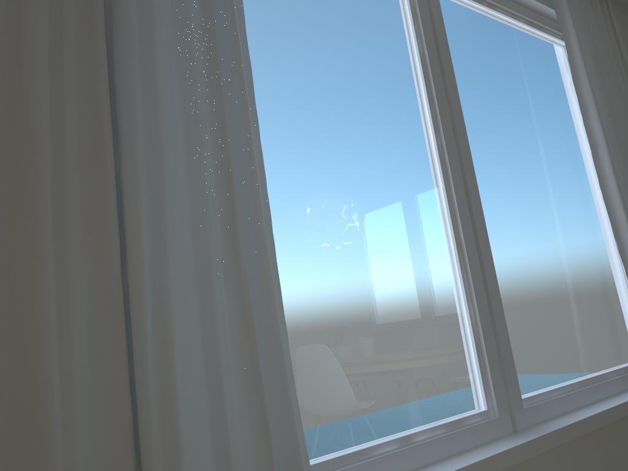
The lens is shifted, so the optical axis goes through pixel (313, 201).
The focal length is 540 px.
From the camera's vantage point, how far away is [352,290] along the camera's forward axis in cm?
164

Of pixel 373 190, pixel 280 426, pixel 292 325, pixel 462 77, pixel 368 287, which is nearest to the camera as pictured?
pixel 280 426

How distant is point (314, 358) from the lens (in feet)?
4.90

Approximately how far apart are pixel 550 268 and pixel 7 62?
84.6 inches

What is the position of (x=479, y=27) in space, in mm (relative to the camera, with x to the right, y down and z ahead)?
(778, -816, 2546)

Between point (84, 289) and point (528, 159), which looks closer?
point (84, 289)

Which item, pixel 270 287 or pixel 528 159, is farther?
pixel 528 159

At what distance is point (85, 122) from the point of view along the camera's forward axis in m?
1.11

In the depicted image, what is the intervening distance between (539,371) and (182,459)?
160 cm

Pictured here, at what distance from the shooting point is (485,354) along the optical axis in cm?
189

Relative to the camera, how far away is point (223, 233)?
1.21m

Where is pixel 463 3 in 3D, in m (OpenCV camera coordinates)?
(0.69, -0.91, 2.51)

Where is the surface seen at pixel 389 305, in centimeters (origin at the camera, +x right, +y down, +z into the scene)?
(24, 33, 172)

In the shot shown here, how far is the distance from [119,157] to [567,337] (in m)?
1.99

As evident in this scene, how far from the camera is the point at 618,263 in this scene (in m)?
2.76

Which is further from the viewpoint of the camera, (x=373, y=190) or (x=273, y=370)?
(x=373, y=190)

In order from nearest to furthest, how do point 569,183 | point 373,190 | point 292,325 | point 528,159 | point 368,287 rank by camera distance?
1. point 292,325
2. point 368,287
3. point 373,190
4. point 528,159
5. point 569,183

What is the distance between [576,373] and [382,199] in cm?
120

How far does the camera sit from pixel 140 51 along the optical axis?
122 centimetres

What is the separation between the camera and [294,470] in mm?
1151

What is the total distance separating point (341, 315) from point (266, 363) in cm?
43

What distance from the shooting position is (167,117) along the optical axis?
47.1 inches

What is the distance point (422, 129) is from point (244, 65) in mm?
850
